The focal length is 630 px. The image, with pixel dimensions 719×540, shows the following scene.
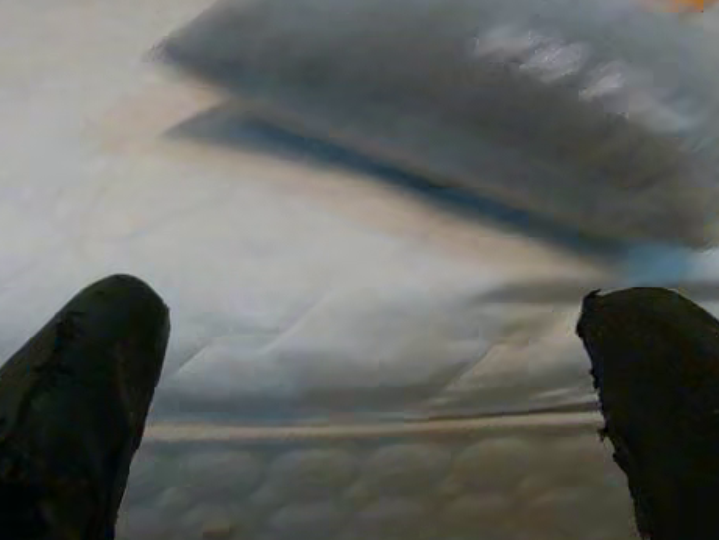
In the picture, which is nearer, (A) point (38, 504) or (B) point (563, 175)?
(A) point (38, 504)

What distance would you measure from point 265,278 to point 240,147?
0.147 meters

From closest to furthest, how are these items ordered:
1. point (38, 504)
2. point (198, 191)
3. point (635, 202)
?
point (38, 504)
point (635, 202)
point (198, 191)

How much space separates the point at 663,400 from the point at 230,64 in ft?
1.329

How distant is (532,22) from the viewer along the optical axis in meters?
0.378

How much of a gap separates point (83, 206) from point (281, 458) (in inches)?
8.50

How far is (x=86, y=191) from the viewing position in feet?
1.443

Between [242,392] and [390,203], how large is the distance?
16.8cm

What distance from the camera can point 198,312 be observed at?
379 millimetres

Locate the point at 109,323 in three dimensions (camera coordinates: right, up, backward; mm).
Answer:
(-33, -7, -83)

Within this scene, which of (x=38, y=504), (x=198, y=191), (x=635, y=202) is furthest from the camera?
(x=198, y=191)

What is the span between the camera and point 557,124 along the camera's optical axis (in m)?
0.369

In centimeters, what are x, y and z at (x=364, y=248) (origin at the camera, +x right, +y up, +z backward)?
(0.3, 1.4, -41.4)

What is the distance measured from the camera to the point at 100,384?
7.5 centimetres

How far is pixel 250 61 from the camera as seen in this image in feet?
1.405

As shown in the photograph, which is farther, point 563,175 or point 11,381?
point 563,175

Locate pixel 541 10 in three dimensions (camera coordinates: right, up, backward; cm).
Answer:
(10.9, 15.6, -38.2)

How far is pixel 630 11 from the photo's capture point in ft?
1.281

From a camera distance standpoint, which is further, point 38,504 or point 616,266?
point 616,266

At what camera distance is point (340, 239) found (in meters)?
0.419

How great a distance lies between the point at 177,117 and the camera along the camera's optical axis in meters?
0.530

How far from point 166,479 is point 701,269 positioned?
368 millimetres

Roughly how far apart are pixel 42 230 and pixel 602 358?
15.51 inches
